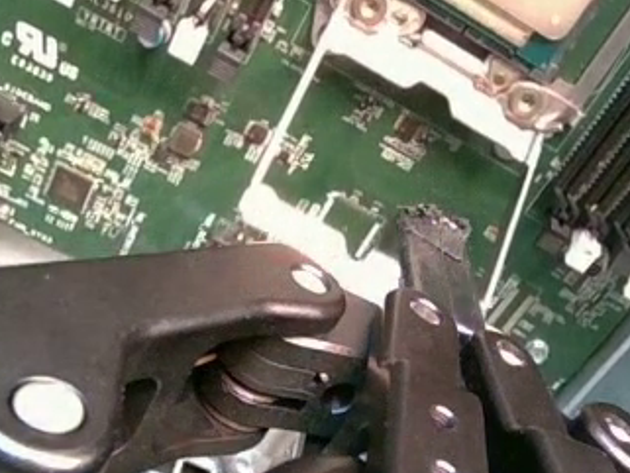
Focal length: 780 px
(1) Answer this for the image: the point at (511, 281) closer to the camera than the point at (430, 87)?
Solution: no
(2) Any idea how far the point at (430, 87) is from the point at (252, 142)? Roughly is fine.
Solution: It's about 0.05 metres.
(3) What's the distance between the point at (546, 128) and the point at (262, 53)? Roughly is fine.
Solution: Around 0.08 metres, point to point.
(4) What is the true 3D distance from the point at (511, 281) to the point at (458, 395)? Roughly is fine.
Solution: Estimated: 0.14 metres.
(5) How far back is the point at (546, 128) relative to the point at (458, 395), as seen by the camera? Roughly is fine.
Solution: The point at (546, 128) is 0.10 metres farther back.
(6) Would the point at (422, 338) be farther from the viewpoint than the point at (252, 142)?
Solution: no
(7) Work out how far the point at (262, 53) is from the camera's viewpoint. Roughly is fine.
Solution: 0.21 metres or so.
